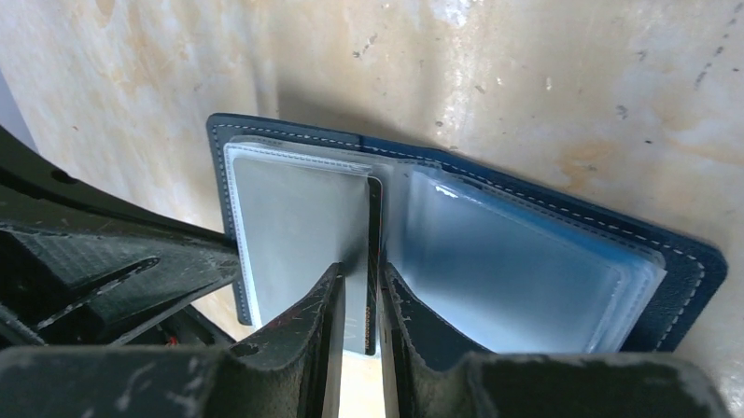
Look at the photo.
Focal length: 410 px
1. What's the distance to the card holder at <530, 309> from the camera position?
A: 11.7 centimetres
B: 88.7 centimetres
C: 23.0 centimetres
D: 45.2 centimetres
A
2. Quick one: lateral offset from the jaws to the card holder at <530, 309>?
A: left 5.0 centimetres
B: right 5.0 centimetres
B
